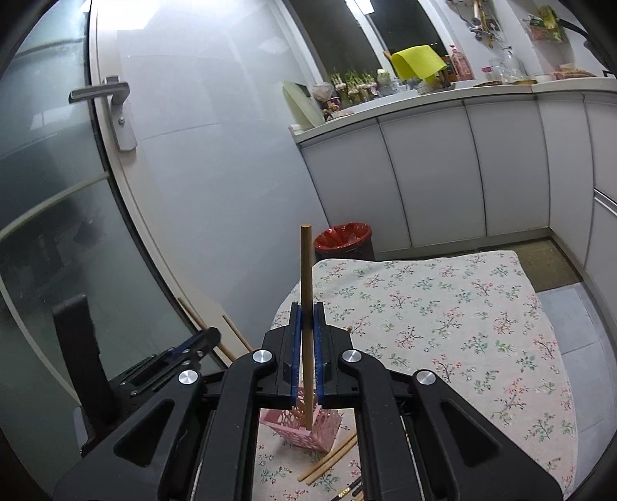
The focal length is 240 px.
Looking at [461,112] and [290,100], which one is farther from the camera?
[290,100]

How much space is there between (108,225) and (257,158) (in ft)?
2.049

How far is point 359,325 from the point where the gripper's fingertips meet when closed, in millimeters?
397

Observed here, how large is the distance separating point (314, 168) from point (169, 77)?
78.4 cm

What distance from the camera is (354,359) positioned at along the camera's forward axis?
0.257 feet

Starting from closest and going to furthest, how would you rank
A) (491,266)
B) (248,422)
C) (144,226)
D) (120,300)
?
(248,422), (120,300), (144,226), (491,266)

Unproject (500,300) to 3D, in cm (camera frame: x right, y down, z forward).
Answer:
(39.3, 10.0, 36.2)

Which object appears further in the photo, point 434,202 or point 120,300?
point 434,202

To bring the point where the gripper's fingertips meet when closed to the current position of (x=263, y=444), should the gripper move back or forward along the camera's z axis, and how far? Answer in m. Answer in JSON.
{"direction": "forward", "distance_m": 0.170}

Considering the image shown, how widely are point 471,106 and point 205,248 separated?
1114mm

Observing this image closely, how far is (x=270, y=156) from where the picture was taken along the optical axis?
876 mm

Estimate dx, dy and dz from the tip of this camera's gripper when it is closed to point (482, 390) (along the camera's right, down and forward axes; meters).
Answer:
(0.265, 0.175, 0.113)

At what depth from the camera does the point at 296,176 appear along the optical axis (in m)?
1.025

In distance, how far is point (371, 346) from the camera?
0.428 m

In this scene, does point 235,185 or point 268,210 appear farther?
point 268,210

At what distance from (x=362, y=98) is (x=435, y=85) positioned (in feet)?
1.667

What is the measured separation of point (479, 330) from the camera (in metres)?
0.338

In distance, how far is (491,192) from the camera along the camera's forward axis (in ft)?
2.660

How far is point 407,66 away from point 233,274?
124.4 cm

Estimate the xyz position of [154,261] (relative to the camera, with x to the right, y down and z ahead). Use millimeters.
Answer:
(-258, 17, 337)

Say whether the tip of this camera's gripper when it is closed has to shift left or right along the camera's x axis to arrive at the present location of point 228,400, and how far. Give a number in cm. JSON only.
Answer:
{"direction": "left", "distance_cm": 2.5}

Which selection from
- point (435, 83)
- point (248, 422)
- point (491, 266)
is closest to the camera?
point (248, 422)

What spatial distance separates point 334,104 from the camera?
1372 millimetres

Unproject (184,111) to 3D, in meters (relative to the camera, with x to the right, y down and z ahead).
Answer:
(-0.362, -0.409, 0.535)

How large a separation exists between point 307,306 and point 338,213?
1.097 m

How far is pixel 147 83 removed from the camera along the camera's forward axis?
41.1 cm

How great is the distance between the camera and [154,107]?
0.445m
